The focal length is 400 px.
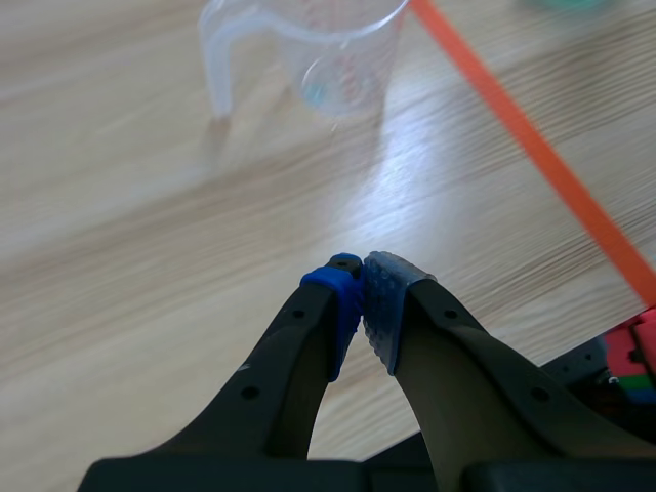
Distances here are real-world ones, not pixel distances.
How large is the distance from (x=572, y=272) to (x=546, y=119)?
11.9 cm

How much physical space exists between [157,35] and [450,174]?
0.267m

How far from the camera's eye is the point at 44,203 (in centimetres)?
27.5

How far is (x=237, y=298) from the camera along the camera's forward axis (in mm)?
248

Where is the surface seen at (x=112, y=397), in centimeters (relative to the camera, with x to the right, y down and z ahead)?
(-12.5, 8.1, 22.8)

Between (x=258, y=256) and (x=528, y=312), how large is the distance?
16.9 cm

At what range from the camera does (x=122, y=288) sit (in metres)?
0.251

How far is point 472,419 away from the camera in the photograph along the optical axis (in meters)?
0.072

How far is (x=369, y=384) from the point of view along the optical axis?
0.228m

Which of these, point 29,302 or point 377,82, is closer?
point 29,302

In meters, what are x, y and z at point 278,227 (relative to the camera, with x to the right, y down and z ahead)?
(-0.035, -0.018, 0.265)

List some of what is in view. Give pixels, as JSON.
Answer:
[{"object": "empty cup", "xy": [313, 46]}]

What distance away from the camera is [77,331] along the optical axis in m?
0.242

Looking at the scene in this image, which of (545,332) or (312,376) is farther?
(545,332)

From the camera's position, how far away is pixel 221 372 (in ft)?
0.760

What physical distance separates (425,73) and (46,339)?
0.320 meters

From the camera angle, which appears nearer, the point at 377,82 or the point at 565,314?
the point at 565,314

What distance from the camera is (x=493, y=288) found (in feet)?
0.811
